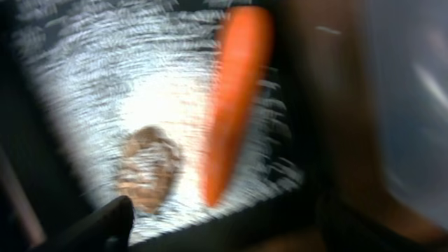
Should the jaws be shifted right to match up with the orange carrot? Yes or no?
yes
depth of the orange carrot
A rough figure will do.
around 0.13 metres
